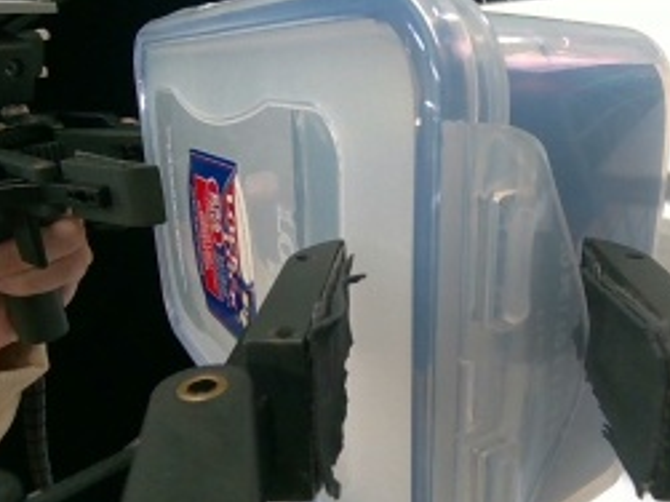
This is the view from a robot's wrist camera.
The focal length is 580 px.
(1) whats closer to the camera the spot at <73, 222> or the spot at <318, 225>
Solution: the spot at <318, 225>
(2) Tell me the distance between the camera and the container seen at <383, 134>.
Solution: about 3.7 inches
(3) Distance from the spot at <516, 300> to the spot at <649, 140>?
Solution: about 1.8 inches
(4) The spot at <649, 140> — depth?
Solution: about 4.0 inches
(5) What depth does the camera see the spot at <391, 174> at?
Solution: about 3.7 inches
(6) How far does the camera sit from the spot at <9, 308>?
Solution: about 12.2 inches
(7) How far off is the spot at <46, 148> from whoever took this picture?
Solution: about 11.0 inches
(8) How far away from the viewer does the spot at <516, 300> sit?
Solution: about 3.3 inches
